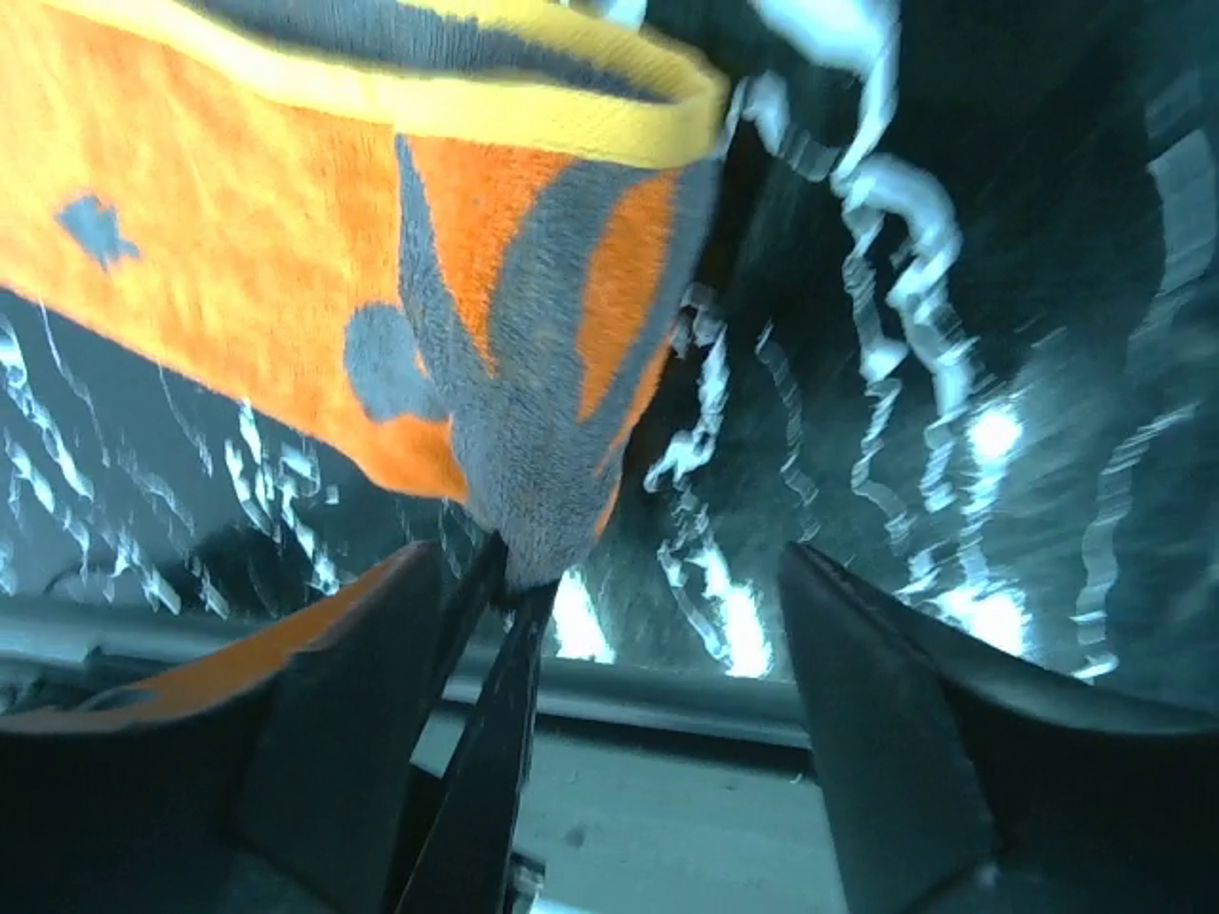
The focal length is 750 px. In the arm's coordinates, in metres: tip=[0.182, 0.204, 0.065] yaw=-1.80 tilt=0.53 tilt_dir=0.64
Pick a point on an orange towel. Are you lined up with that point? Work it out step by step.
Orange towel: pixel (450, 172)
Going straight down, the gripper lands at: (702, 433)
Error right in the image ≈ -0.050 m
Error up in the image ≈ 0.065 m
Image right, in the arm's axes = (cos(yaw), sin(yaw)) = (cos(-1.80), sin(-1.80)) = (-0.227, -0.974)
Image up, in the arm's axes = (-sin(yaw), cos(yaw)) = (0.974, -0.227)
Move = error right × image right + error up × image up = -0.050 × (-0.227, -0.974) + 0.065 × (0.974, -0.227) = (0.075, 0.034) m
Target = tip + move = (0.182, 0.204) + (0.075, 0.034) = (0.257, 0.238) m
Length of the move = √(0.075² + 0.034²) = 0.082 m
Lined up (within 0.02 m)? 0.082 ≥ 0.02, so no
